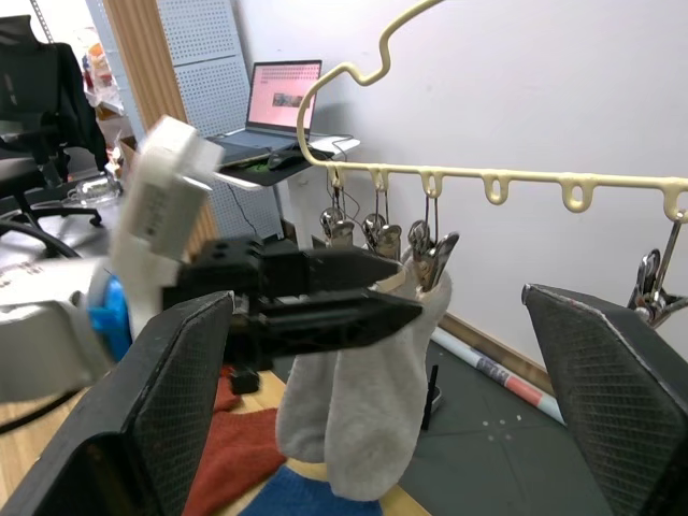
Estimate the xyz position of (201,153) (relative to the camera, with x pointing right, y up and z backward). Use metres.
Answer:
(-0.052, 0.037, -0.153)

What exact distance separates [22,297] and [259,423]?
262 mm

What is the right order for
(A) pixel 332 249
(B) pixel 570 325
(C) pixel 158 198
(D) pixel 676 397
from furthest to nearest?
(A) pixel 332 249, (C) pixel 158 198, (B) pixel 570 325, (D) pixel 676 397

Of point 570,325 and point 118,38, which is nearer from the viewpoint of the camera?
point 570,325

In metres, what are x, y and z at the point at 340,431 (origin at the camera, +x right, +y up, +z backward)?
(-0.002, -0.115, -0.269)

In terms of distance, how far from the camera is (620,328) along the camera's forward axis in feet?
0.238

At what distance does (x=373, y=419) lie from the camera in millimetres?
267

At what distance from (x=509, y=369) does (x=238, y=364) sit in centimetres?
113.9

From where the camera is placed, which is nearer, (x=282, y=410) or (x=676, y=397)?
(x=676, y=397)

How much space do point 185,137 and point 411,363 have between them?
185mm

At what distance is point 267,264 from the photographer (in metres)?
0.203

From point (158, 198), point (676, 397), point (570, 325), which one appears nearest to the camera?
point (676, 397)

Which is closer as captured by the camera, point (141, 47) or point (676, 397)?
point (676, 397)

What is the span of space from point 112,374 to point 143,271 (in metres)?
0.100

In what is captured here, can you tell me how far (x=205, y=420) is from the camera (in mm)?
85

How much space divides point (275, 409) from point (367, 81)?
12.28 inches

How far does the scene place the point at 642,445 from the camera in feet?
0.211

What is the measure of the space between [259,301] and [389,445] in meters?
0.164

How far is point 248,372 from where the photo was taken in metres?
0.176

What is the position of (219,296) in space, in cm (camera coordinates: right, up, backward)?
(-2.9, -1.0, -9.9)

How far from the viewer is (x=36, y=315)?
6.59 inches

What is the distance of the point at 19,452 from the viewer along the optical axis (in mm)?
384

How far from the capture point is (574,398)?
0.084 m
